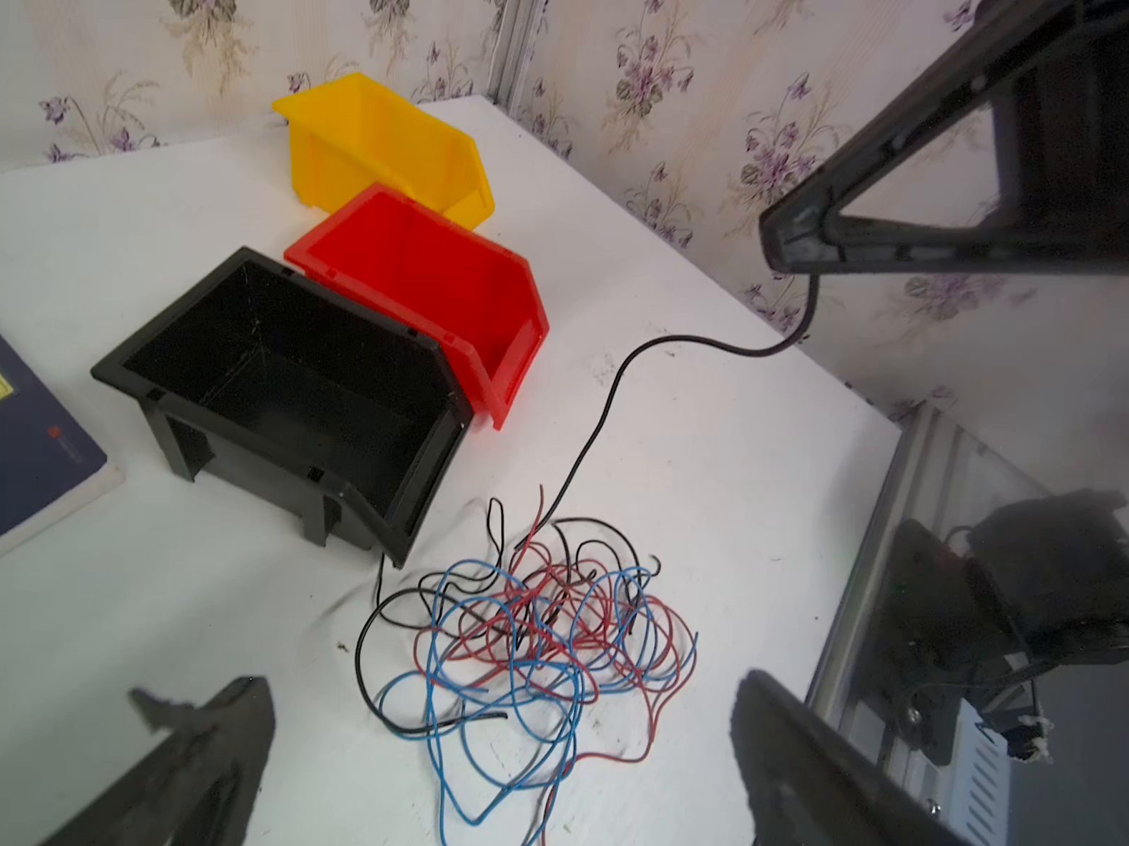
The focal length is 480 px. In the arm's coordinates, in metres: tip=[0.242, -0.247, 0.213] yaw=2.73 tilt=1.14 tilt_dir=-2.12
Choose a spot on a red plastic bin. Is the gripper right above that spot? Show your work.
Red plastic bin: at (385, 252)
Going straight down, the gripper lands at: (395, 771)
Offset right in the picture ≈ -0.059 m
Offset up in the picture ≈ 0.344 m
Picture right, in the arm's axes = (cos(yaw), sin(yaw)) = (cos(2.73), sin(2.73)) = (-0.916, 0.400)
Picture up, in the arm's axes = (-sin(yaw), cos(yaw)) = (-0.400, -0.916)
Move = offset right * picture right + offset up * picture up = -0.059 * (-0.916, 0.400) + 0.344 * (-0.400, -0.916) = (-0.084, -0.339) m
New position = tip + move = (0.242, -0.247) + (-0.084, -0.339) = (0.158, -0.586) m
Distance to move = sqrt((-0.084)^2 + (-0.339)^2) = 0.349 m
Lined up (within 0.02 m)? 0.349 >= 0.02, so no
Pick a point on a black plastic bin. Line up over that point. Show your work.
Black plastic bin: at (295, 395)
Going straight down, the gripper lands at: (395, 771)
Offset right in the picture ≈ -0.101 m
Offset up in the picture ≈ 0.210 m
Picture right, in the arm's axes = (cos(yaw), sin(yaw)) = (cos(2.73), sin(2.73)) = (-0.916, 0.400)
Picture up, in the arm's axes = (-sin(yaw), cos(yaw)) = (-0.400, -0.916)
Move = offset right * picture right + offset up * picture up = -0.101 * (-0.916, 0.400) + 0.210 * (-0.400, -0.916) = (0.009, -0.233) m
New position = tip + move = (0.242, -0.247) + (0.009, -0.233) = (0.251, -0.480) m
Distance to move = sqrt(0.009^2 + (-0.233)^2) = 0.233 m
Lined up before moving (within 0.02 m)? 0.233 >= 0.02, so no
